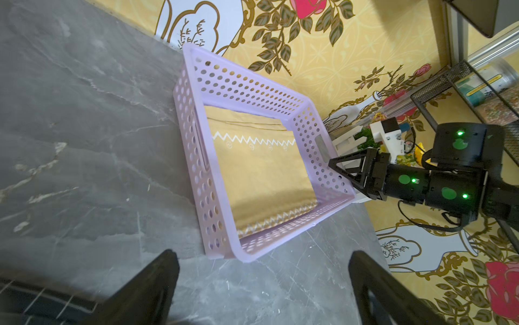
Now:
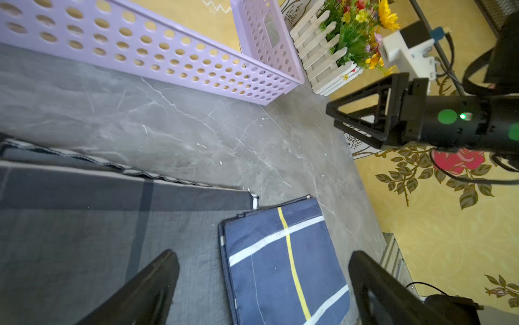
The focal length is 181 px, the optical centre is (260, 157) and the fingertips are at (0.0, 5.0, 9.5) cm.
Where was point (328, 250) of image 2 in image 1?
out of view
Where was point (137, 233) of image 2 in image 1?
out of view
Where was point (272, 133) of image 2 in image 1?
[318, 262]
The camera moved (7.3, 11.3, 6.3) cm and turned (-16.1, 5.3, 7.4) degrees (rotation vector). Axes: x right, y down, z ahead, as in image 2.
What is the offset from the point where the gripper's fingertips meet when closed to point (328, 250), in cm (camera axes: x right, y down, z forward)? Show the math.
Match in image 1: out of view, so can't triangulate
Depth ≈ 31.5 cm
Right of the camera ≈ 11.7 cm
Down from the camera ≈ 15.1 cm
From the fingertips = (right, down, depth) - fingertips = (11.7, 15.1, 31.5) - (0.0, 5.0, 9.5) = (11.7, 10.1, 22.0) cm
If I closed now, would that point be between the fingertips? no
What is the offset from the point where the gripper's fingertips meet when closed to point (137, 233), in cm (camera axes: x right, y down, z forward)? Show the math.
Match in image 1: out of view, so can't triangulate
Depth ≈ 14.4 cm
Right of the camera ≈ -9.8 cm
Down from the camera ≈ 5.6 cm
From the fingertips = (right, down, depth) - fingertips = (-9.8, 5.6, 14.4) - (0.0, 5.0, 9.5) = (-9.8, 0.6, 4.9) cm
If I closed now, would that point be between the fingertips? no
